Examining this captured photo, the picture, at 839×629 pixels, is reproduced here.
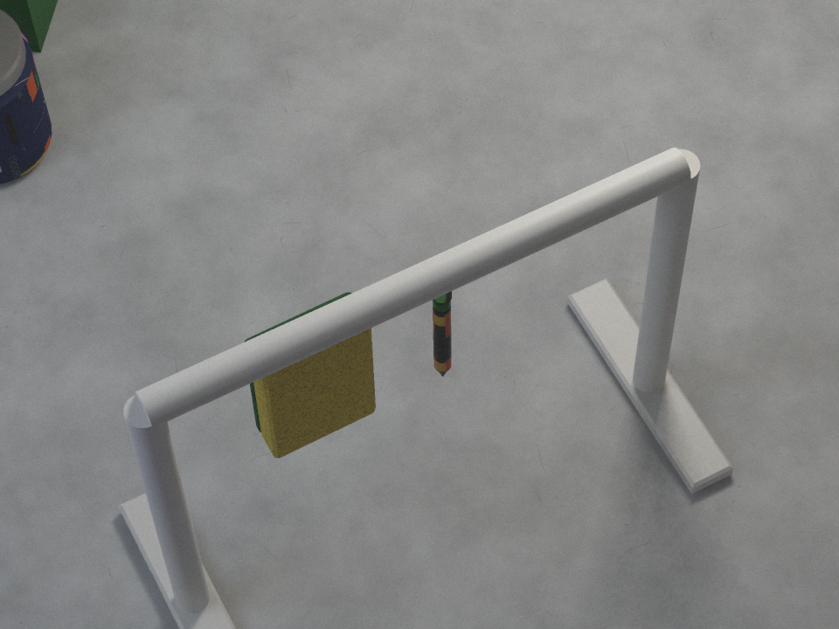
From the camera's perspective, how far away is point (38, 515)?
56.27 inches

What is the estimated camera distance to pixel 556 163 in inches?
61.35

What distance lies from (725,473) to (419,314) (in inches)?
9.07

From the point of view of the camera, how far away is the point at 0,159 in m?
1.53

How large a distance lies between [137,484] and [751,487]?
39.1 cm

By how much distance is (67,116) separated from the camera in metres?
1.58

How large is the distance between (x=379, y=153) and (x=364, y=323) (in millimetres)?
390

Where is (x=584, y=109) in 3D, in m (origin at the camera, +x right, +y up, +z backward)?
(0.116, 0.144, -1.581)

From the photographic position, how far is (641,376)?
1.44m

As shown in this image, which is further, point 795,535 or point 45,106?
point 45,106

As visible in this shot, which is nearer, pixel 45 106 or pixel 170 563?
pixel 170 563

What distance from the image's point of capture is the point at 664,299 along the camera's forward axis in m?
1.35

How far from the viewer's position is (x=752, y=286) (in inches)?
59.30

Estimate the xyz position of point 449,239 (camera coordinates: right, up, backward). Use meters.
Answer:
(0.020, 0.051, -1.528)

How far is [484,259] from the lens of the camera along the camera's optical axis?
3.958 feet

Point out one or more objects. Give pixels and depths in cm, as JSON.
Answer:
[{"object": "sponge", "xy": [315, 392], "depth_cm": 124.6}]

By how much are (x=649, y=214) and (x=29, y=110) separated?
1.396 feet

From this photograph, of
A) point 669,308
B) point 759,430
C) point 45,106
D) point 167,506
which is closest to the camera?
point 167,506
